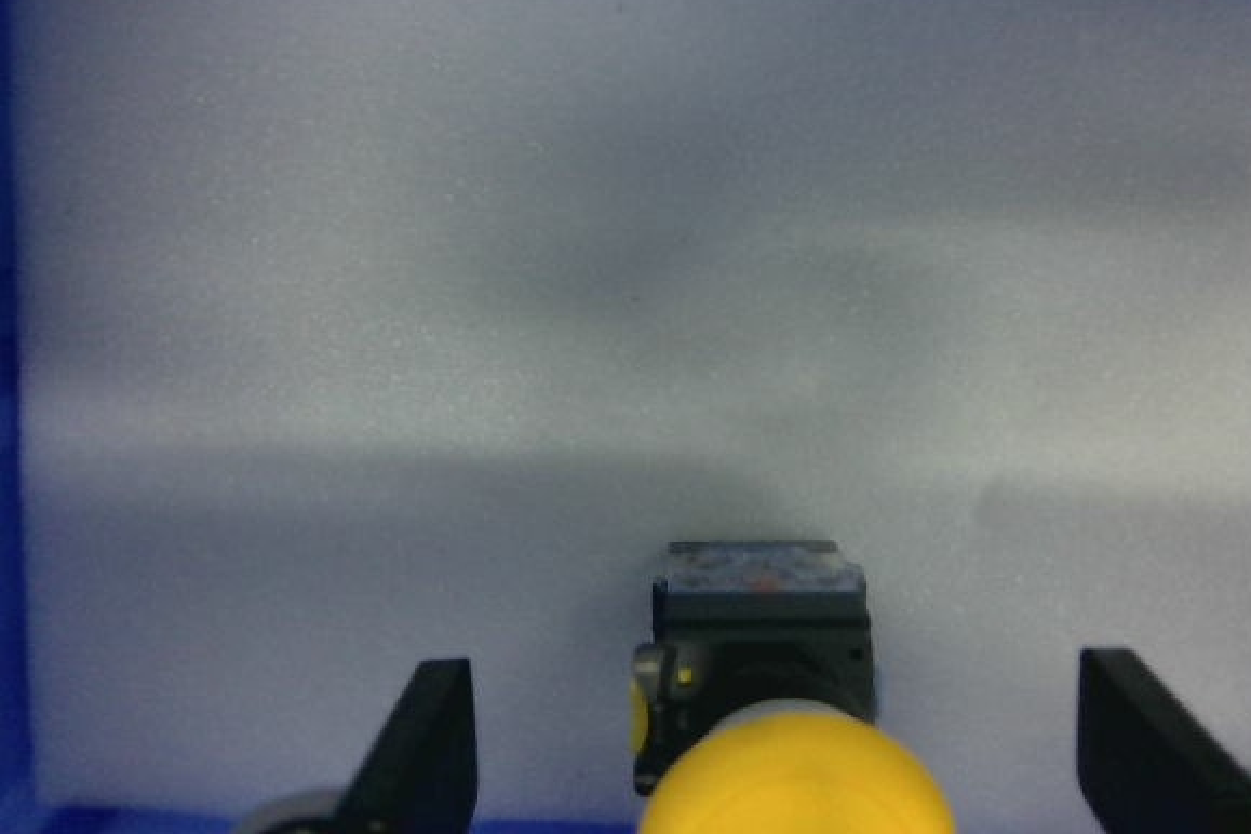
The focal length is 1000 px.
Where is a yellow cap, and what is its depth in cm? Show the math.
Pixel: (781, 774)
Edges: (666, 773), (930, 773)
Size in the image = 930 - 666 = 264 px
Actual size ≈ 3.8 cm
Distance = focal length * actual size / size in the image = 1000 * 3.8 / 264 = 14.4 cm
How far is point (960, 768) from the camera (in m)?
0.225
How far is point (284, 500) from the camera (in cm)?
21.3
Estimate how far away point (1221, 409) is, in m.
0.218
